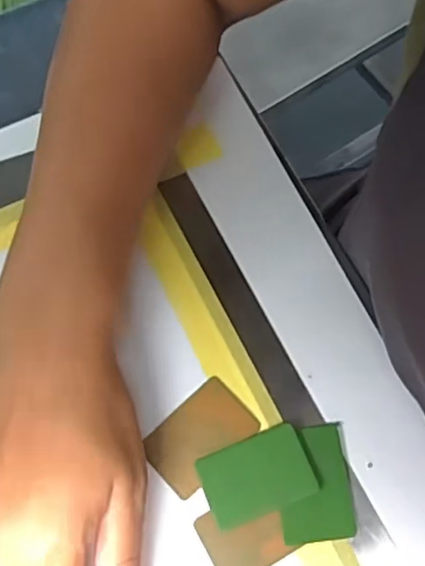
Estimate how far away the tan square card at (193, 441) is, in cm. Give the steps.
Edges: (160, 475), (239, 399)
Real span ~ 5.4 cm
Span in pixels = sqrt((239 - 160)**2 + (475 - 399)**2) = 110 px
Focal length ~ 620 px
Depth = focal length * real span / span in pixels = 620 * 5.4 / 110 = 30.4 cm
